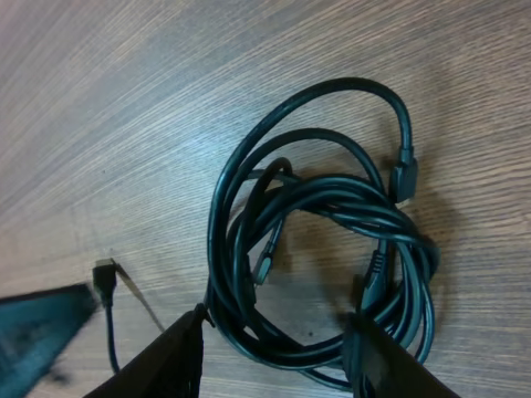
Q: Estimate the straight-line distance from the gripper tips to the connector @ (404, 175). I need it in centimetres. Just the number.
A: 11.7
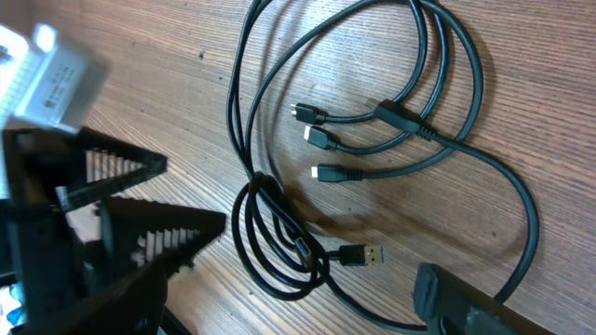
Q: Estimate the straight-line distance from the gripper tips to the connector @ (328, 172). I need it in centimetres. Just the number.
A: 16.1
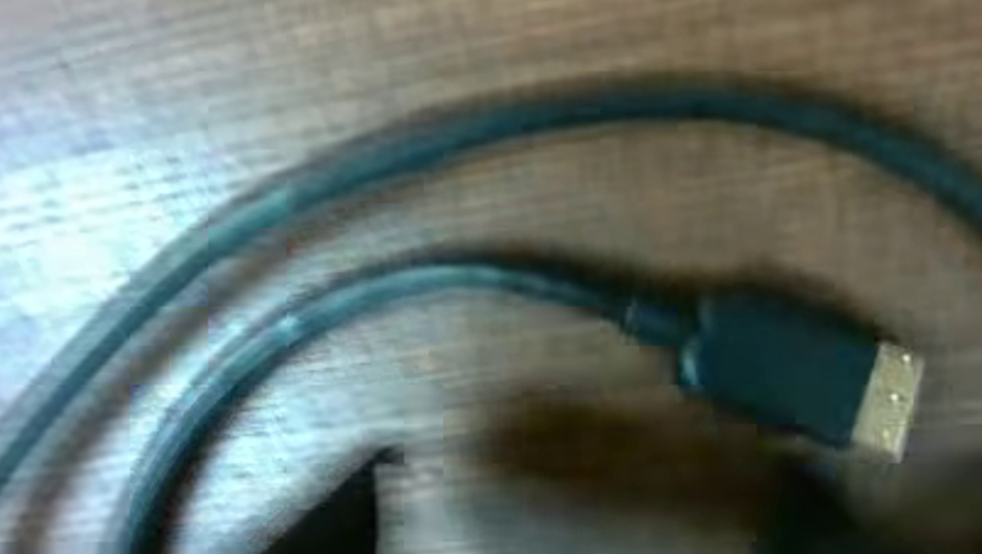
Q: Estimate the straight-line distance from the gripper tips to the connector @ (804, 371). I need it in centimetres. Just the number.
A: 2.9
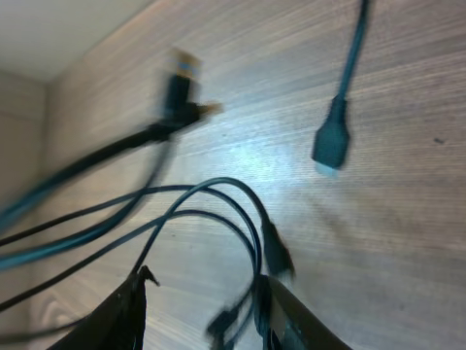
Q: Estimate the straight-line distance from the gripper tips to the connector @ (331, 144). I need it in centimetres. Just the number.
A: 24.3
